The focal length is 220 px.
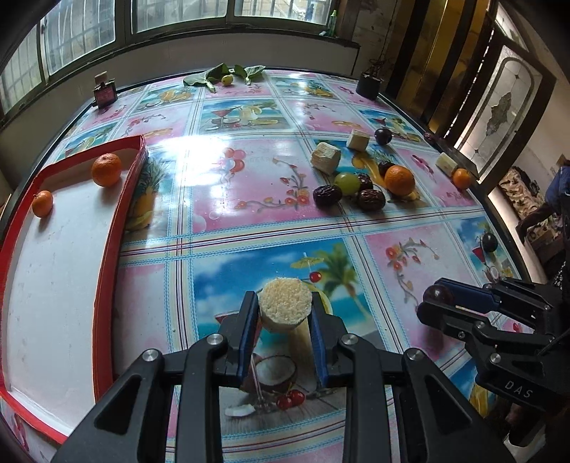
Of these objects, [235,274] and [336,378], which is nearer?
[336,378]

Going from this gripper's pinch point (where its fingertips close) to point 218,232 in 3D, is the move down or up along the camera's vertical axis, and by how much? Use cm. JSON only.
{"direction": "up", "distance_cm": 4.1}

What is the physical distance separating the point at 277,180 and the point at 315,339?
0.164 meters

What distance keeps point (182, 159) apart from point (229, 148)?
5.6cm

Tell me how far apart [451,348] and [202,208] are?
25.5 centimetres

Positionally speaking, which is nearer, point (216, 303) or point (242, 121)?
point (216, 303)

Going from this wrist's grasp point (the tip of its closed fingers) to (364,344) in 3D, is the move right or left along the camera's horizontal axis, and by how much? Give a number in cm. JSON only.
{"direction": "right", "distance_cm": 3.2}

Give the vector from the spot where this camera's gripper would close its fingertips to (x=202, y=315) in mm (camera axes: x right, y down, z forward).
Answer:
(-54, 15, 4)

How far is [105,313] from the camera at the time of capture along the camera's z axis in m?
0.103

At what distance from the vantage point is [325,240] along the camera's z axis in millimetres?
180

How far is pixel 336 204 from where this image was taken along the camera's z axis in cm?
20.5

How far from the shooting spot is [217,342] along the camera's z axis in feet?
0.249

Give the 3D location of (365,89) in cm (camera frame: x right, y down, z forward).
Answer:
(20.3, -37.4, 41.9)

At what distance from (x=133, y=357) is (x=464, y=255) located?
335 mm

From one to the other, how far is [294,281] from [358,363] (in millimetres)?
55

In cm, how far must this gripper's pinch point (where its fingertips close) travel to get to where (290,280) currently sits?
2.5

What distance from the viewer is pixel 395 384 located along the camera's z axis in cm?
6.3

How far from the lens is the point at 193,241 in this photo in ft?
0.538

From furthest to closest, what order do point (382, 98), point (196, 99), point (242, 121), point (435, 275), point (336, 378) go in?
point (382, 98), point (196, 99), point (242, 121), point (435, 275), point (336, 378)

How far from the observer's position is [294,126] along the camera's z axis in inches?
11.02

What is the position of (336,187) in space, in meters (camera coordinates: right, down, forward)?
(0.050, -0.050, 0.196)

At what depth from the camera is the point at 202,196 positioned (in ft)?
0.623

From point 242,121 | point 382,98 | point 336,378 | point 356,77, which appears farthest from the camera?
point 356,77

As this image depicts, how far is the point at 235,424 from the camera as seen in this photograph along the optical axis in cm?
9.6

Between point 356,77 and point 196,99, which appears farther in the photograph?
point 356,77

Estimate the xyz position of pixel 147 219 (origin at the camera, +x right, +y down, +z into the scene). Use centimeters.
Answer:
(-12.1, -1.9, 16.9)

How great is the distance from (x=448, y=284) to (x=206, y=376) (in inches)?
6.68
